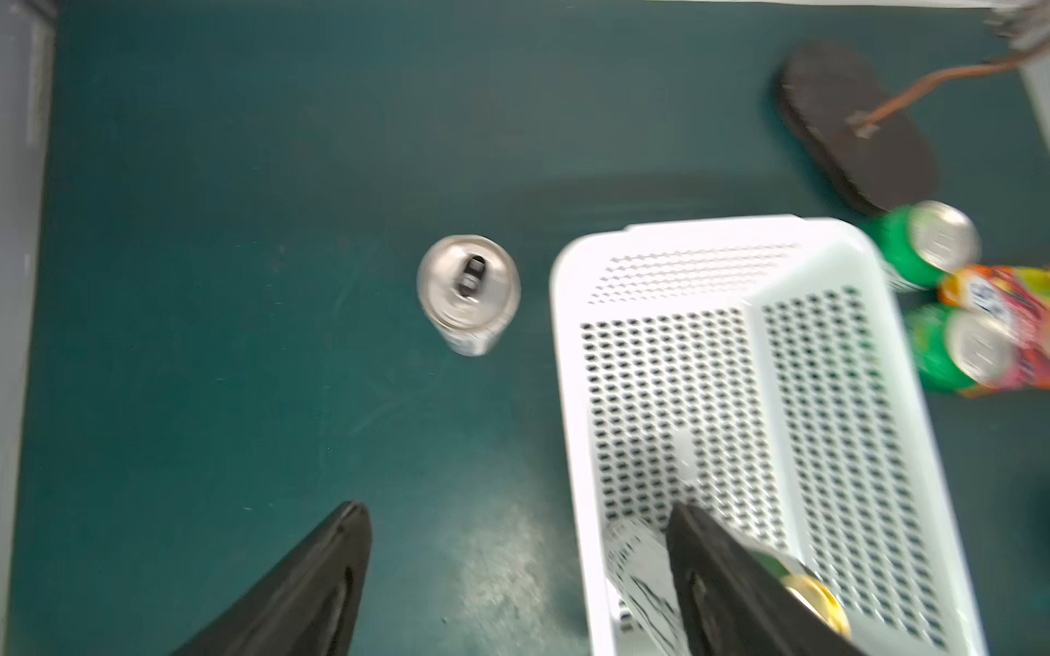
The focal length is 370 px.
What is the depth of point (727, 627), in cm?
7.2
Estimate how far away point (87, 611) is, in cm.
27.8
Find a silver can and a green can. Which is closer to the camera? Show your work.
Silver can: pixel (468, 285), depth ≈ 20.9 cm
Green can: pixel (927, 240), depth ≈ 27.1 cm
Depths: 20.9 < 27.1
Closer: silver can
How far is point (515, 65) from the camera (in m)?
0.39
